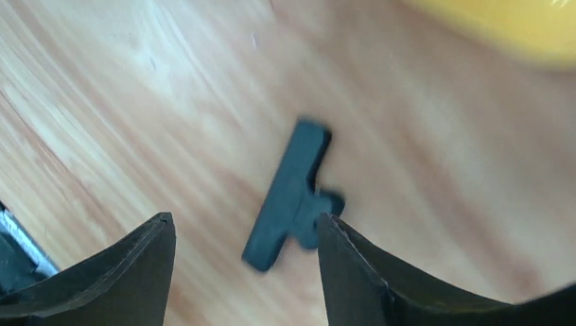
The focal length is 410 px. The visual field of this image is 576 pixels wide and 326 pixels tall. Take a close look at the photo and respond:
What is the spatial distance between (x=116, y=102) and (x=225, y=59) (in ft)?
0.264

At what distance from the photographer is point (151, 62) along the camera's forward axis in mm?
248

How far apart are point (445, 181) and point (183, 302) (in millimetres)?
192

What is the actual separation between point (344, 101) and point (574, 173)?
0.402ft

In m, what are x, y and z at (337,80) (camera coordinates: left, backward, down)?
(-0.027, -0.232, -0.046)

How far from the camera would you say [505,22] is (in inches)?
7.25

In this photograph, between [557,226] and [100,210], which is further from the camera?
[100,210]

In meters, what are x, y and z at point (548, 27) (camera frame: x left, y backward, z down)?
(-0.110, -0.186, -0.057)

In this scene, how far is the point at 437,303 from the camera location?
0.232ft

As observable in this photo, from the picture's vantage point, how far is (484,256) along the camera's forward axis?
9.46 inches

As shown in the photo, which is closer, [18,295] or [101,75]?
[18,295]

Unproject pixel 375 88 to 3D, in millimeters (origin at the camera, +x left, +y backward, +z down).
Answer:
(-47, -230, -41)

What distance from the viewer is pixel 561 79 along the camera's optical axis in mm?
215

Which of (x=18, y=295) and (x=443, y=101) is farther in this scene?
(x=443, y=101)

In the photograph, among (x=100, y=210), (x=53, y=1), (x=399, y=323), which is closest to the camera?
(x=399, y=323)

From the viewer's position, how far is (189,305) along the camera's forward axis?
283 mm

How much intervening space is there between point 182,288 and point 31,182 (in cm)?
13.8

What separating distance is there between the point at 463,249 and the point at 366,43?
129mm

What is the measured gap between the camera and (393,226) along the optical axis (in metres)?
0.245

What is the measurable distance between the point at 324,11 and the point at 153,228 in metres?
0.159

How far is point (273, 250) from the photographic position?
25.4 cm

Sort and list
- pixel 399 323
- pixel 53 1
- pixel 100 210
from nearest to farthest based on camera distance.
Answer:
pixel 399 323, pixel 53 1, pixel 100 210

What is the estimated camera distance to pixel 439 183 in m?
0.236
